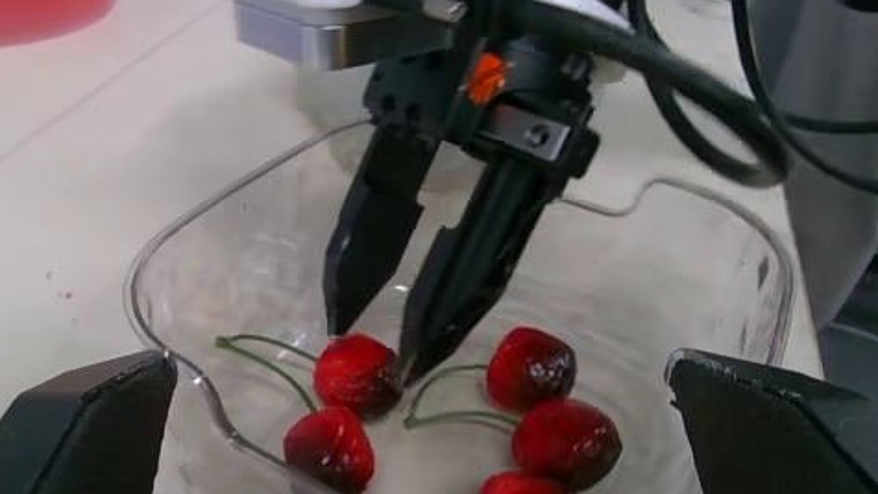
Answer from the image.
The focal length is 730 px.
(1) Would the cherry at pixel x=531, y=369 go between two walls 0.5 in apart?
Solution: Nope.
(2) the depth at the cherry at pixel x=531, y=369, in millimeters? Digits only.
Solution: 249
